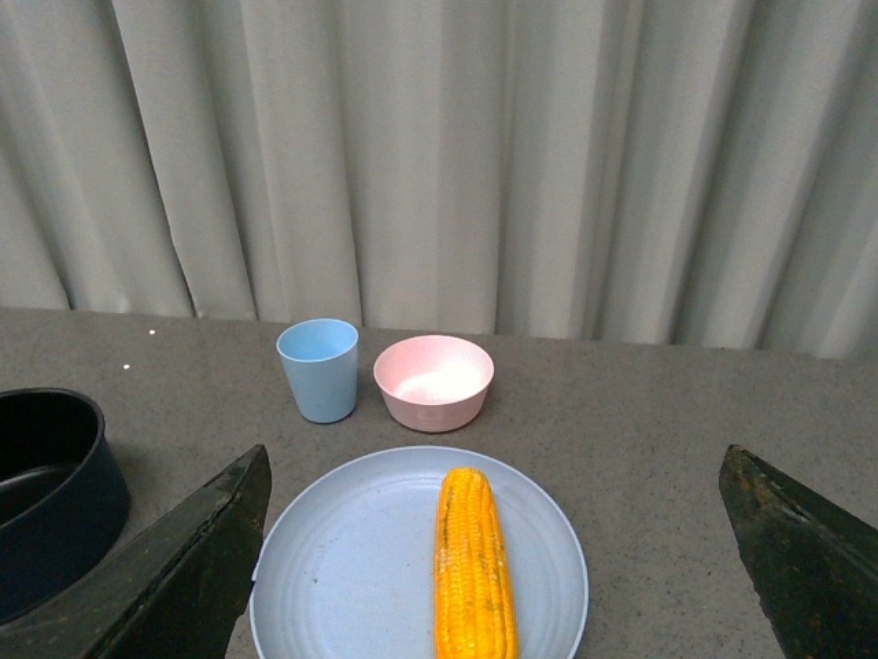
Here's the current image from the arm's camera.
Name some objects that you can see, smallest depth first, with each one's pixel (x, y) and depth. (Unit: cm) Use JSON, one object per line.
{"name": "yellow corn cob", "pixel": [473, 597], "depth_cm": 32.2}
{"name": "black pot", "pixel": [65, 503], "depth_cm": 36.4}
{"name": "light blue plate", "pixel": [345, 571], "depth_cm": 39.3}
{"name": "blue cup", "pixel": [318, 357], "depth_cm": 56.4}
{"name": "gray curtain", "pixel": [694, 172], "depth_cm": 57.4}
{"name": "pink bowl", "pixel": [428, 383], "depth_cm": 59.8}

